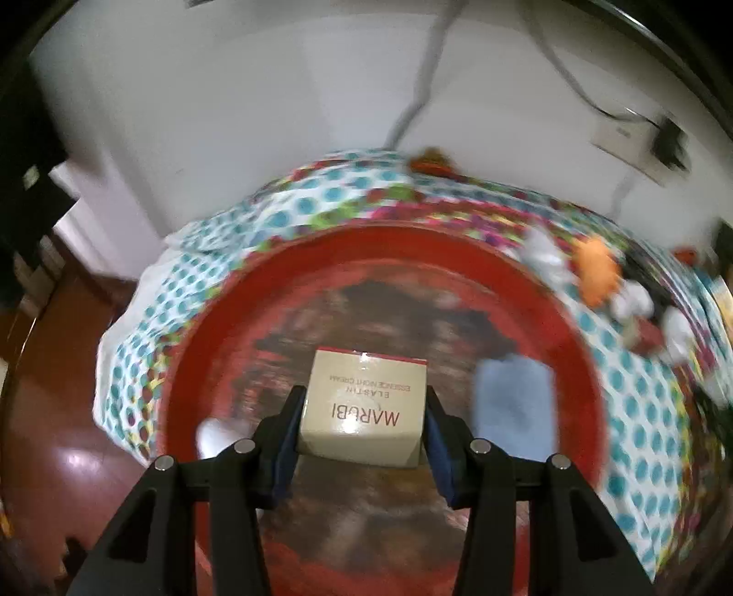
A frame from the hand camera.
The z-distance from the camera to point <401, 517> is 15.2 cm.
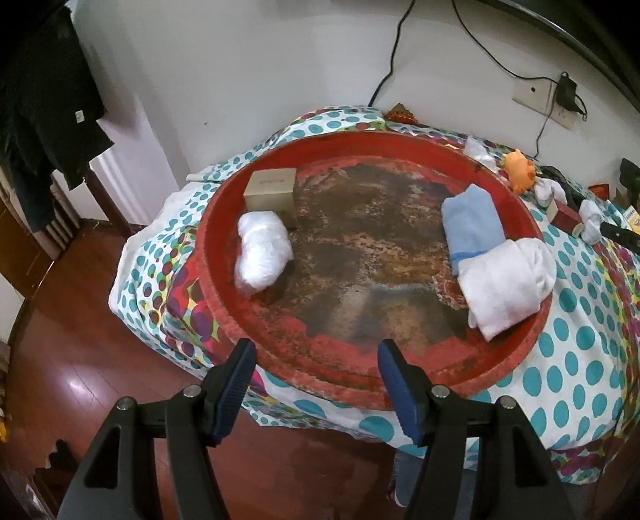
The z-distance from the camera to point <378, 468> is 54.7 cm.
